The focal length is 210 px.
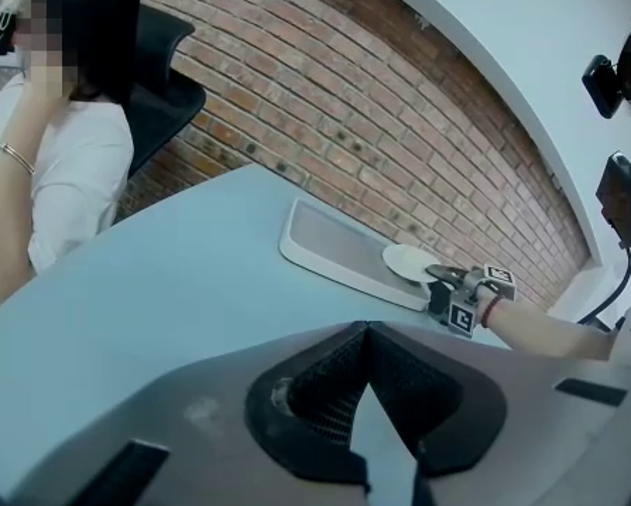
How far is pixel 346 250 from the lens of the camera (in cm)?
41.0

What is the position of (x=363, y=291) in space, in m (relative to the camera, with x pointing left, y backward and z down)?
(-0.081, -0.365, 0.069)

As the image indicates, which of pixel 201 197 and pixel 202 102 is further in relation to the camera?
pixel 202 102

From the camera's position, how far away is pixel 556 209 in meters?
0.662

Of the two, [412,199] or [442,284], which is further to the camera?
[412,199]

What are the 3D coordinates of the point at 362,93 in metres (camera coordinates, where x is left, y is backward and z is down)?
(-0.123, -0.524, -0.478)

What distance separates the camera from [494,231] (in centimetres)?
73.5

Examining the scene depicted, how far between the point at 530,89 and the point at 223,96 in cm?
98.7

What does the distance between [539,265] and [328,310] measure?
1.372 meters

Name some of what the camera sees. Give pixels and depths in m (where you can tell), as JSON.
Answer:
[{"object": "black chair", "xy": [168, 91]}, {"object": "plate", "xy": [408, 262], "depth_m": 0.459}]

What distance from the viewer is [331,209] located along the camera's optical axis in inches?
26.44

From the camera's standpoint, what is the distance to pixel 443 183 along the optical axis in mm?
647

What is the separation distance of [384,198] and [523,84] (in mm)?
618

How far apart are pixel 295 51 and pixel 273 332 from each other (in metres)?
0.709

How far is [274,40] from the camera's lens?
455 mm

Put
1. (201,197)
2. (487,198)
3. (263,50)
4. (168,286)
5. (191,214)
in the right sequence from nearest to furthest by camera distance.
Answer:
(168,286), (191,214), (201,197), (263,50), (487,198)

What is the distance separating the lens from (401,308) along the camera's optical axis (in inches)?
15.16

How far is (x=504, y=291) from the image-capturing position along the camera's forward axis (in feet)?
1.020
